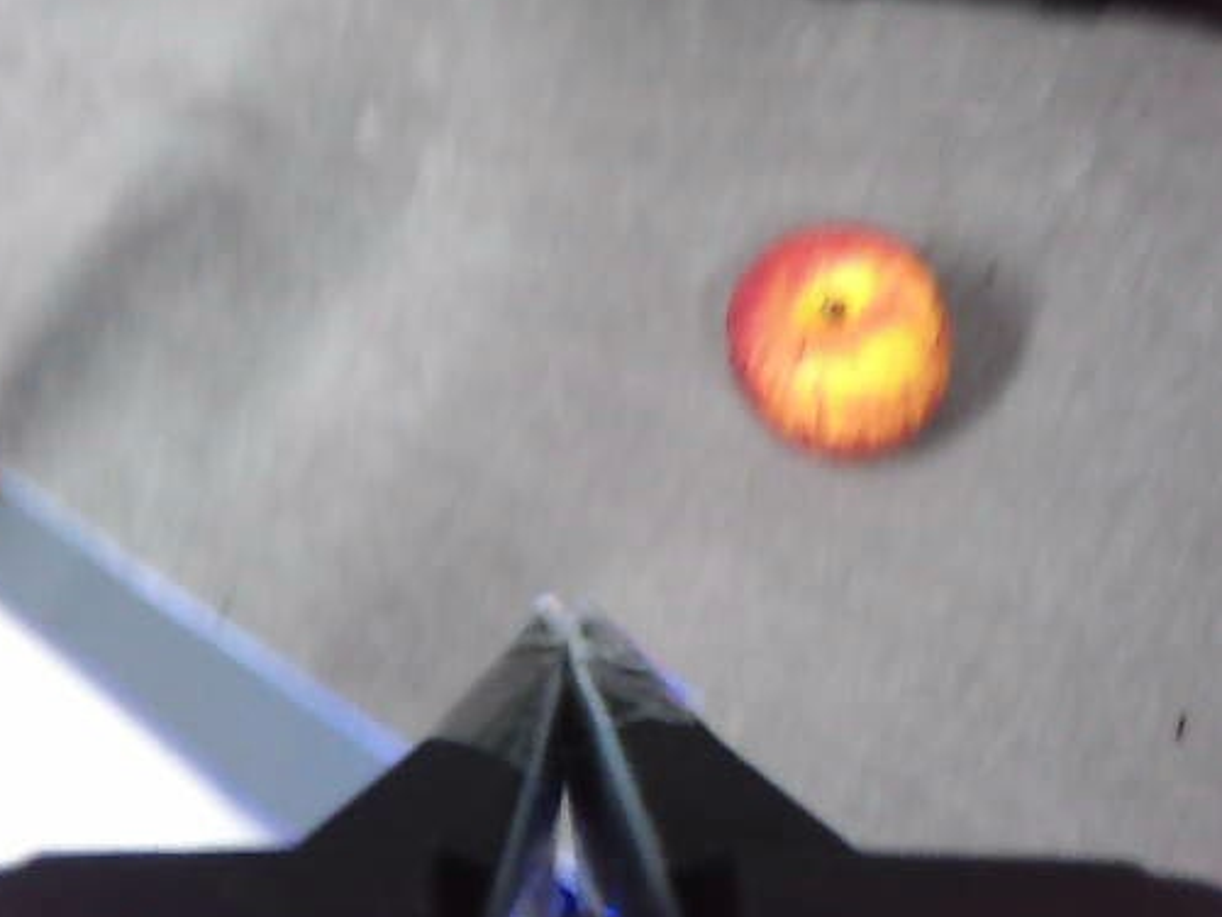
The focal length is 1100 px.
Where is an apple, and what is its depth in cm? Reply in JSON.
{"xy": [837, 320], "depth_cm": 34.0}
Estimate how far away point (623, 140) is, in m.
0.49
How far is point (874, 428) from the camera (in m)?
0.34
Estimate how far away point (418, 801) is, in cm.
8.7
